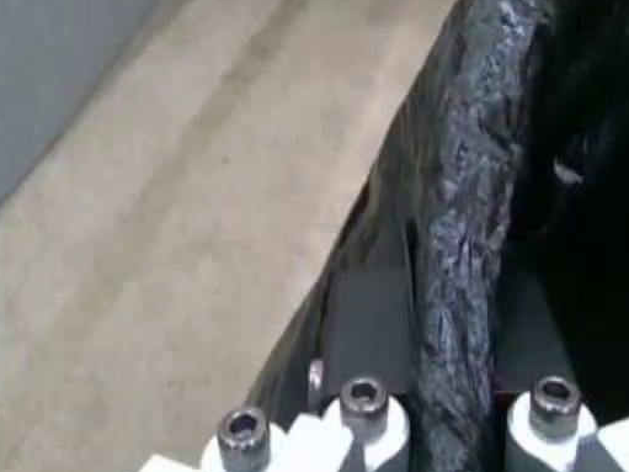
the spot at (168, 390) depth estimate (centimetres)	57
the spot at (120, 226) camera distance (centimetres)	68
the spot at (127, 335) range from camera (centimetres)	60
